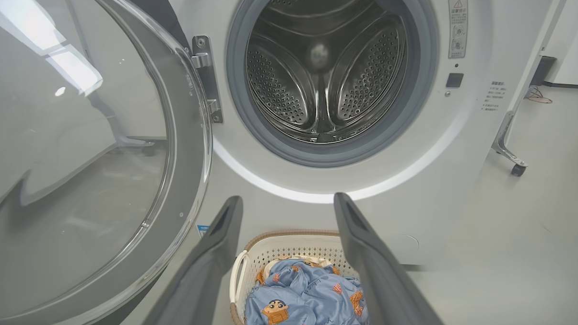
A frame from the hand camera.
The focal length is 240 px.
the drum seen at <324, 71> depth: 0.715 metres.
range to the basket seen at <288, 235>: 0.531 metres.
depth of the surface at <493, 218>: 0.772 metres.
the surface at <142, 280> depth value: 0.202 metres.
